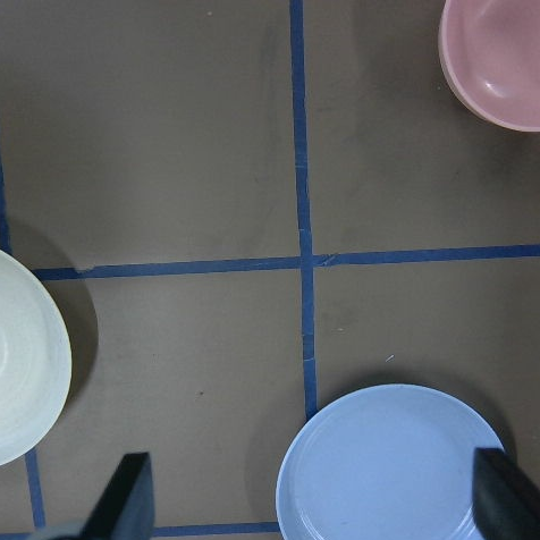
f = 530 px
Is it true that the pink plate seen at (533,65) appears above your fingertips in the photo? yes
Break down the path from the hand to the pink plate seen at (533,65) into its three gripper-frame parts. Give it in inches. 7.5 to the right; 7.4 up; 10.5 forward
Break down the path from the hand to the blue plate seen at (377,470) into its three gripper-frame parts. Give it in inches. 3.2 to the right; 5.8 down; 11.3 forward
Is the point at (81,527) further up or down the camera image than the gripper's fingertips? down
